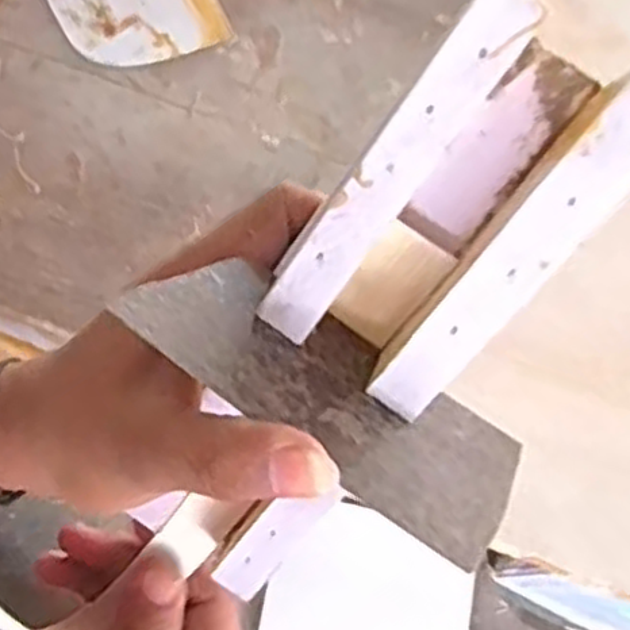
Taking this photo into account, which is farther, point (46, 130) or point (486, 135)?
point (46, 130)

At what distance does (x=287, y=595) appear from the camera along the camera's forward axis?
4.517 feet

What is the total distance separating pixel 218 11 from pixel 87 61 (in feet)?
0.369

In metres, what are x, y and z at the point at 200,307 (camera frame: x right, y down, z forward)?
(-0.032, -0.002, 0.245)

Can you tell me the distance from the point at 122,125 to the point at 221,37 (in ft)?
0.356

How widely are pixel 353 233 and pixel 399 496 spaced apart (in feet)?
0.228

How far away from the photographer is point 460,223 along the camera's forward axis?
25.6 centimetres

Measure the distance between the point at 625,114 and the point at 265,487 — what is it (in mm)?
118

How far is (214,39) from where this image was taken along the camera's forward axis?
28.02 inches

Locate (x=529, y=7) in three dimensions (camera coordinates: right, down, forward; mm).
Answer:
(45, -67, 218)

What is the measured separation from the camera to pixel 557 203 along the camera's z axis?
23.2cm

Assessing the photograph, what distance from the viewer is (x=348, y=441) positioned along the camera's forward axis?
24.5 cm

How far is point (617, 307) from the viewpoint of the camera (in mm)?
669

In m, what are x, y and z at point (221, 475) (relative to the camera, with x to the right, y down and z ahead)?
(-0.024, 0.041, 0.225)

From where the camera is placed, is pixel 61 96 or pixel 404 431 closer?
pixel 404 431

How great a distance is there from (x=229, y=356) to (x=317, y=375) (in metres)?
0.027

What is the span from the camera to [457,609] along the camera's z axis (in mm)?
1411

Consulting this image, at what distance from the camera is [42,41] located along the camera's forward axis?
668mm

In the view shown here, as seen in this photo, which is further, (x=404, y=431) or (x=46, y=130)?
(x=46, y=130)

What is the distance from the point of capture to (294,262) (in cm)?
24.8
